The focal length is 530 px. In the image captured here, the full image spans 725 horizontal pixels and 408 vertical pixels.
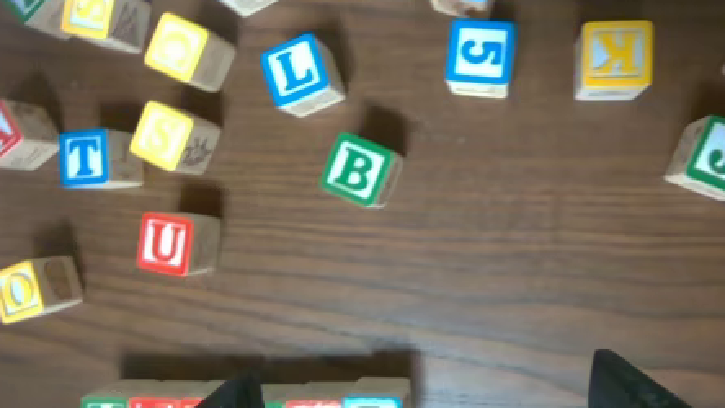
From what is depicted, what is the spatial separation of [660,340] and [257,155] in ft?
0.783

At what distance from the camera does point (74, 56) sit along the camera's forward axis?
1.134 ft

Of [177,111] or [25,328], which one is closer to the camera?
[177,111]

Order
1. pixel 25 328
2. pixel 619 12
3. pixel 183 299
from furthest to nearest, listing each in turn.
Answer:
1. pixel 25 328
2. pixel 183 299
3. pixel 619 12

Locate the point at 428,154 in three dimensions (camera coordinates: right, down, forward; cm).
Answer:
(3.6, -2.7, 28.6)

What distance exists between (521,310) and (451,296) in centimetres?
3.8

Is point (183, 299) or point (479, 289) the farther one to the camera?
point (183, 299)

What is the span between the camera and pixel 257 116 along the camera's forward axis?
1.025ft

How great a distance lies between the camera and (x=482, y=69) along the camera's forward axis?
0.816 ft

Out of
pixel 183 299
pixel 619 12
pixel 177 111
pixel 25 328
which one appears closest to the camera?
pixel 619 12

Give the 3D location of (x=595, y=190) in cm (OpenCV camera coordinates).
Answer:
(12.0, -0.7, 26.2)

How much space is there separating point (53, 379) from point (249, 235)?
0.530ft

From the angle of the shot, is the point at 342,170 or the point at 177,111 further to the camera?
the point at 177,111

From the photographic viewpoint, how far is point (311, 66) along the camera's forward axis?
10.69 inches

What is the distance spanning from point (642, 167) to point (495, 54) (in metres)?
0.095

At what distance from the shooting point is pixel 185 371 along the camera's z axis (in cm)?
32.3

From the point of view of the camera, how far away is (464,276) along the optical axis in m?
0.279

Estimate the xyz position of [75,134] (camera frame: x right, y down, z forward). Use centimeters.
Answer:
(-15.7, -3.8, 30.8)

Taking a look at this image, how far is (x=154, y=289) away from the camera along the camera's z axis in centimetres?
32.9

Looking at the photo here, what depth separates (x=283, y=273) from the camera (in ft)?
1.007

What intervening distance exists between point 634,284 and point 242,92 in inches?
9.42

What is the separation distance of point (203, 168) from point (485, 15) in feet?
0.592

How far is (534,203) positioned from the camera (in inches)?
10.64
